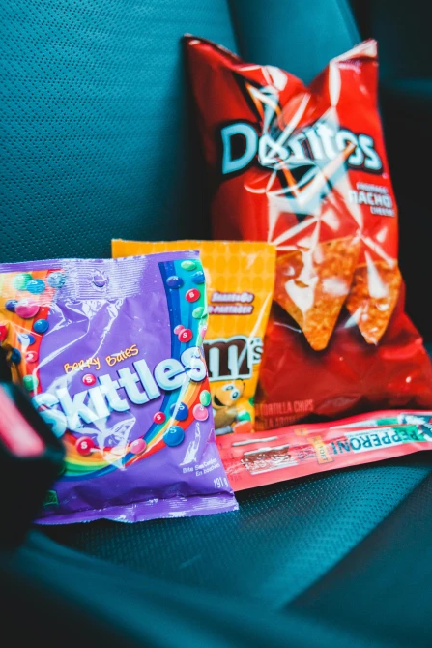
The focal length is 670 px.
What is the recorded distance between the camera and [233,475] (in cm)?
71

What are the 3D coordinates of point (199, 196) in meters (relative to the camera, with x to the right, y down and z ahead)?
(-0.02, -0.17, 0.89)

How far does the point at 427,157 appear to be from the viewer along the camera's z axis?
39.6 inches

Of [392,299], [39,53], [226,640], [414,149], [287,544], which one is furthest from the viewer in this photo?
[414,149]

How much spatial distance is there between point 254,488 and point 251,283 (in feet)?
0.80

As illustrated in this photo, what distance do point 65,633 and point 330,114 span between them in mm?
673

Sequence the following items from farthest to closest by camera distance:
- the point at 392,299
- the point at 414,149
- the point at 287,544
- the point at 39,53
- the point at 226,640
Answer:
the point at 414,149, the point at 392,299, the point at 39,53, the point at 287,544, the point at 226,640

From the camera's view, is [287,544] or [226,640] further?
[287,544]

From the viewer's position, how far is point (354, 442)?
0.75 metres

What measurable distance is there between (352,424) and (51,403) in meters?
0.36

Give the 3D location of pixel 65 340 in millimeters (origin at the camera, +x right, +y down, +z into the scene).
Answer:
(-149, 17, 661)

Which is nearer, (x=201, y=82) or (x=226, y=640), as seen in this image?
(x=226, y=640)

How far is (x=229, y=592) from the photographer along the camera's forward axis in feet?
1.69

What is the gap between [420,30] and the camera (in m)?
1.28

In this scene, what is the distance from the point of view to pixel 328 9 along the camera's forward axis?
949 mm

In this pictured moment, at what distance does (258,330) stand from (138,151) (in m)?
0.26

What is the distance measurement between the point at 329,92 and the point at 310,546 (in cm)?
56

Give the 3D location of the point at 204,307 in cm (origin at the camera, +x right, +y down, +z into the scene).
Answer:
(-1, -2, 72)

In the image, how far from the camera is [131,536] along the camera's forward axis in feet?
1.99

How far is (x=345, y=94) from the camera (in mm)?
854

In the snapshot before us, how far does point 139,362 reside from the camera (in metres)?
0.68

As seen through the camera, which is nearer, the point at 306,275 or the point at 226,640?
the point at 226,640

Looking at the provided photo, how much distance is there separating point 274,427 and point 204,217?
11.6 inches
